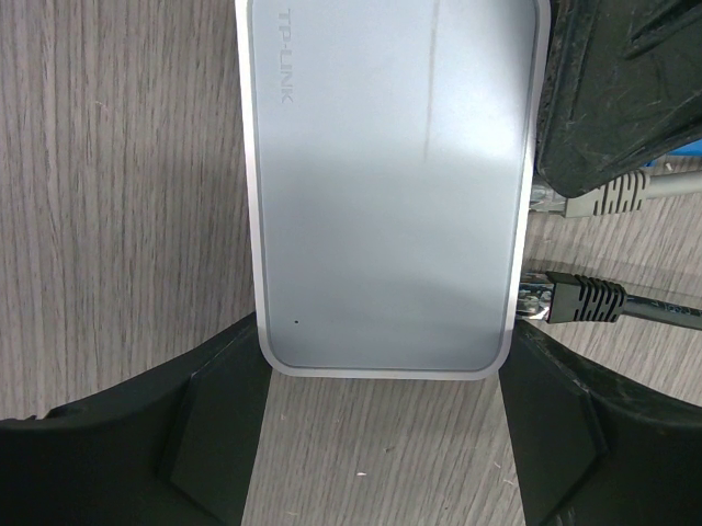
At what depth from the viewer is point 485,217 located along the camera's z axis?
0.115 m

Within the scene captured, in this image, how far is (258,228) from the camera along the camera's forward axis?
0.395 feet

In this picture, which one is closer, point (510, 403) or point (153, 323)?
point (510, 403)

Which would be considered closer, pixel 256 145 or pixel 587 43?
pixel 587 43

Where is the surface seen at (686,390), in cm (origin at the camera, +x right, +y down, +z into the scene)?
(11.7, 4.5, 15.5)

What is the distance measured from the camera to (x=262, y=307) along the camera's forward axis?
0.127m

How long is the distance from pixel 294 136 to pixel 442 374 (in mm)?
74

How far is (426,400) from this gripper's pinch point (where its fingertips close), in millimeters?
35

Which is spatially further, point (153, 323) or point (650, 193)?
point (153, 323)

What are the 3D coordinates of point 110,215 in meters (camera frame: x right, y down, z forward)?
(-0.070, -0.014, 0.145)

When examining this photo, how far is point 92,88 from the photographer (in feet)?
0.439

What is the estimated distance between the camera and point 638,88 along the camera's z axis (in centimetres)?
8.4

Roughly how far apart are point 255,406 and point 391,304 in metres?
0.046

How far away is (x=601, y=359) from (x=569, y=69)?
104mm

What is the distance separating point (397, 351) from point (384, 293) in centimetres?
1.8

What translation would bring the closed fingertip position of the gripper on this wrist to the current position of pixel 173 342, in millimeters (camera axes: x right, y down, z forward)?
(-67, 7, 9)

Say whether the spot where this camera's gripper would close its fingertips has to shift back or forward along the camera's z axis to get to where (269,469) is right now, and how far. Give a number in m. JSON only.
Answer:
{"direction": "forward", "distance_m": 0.024}

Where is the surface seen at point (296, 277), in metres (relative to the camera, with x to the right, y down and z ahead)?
(-0.014, 0.004, 0.124)

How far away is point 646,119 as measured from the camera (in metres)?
0.087

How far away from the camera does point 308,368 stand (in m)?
0.133

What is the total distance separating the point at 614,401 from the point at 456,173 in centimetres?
6.1

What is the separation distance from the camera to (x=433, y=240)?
0.118 metres

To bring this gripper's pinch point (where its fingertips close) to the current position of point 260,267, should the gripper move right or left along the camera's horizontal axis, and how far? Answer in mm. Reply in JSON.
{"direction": "left", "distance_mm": 33}

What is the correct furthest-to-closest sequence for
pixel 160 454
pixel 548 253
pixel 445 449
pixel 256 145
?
pixel 445 449 → pixel 548 253 → pixel 256 145 → pixel 160 454

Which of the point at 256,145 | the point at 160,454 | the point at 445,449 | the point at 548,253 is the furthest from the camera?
the point at 445,449

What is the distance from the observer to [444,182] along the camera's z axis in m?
0.113

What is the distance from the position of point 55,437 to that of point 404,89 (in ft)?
0.297
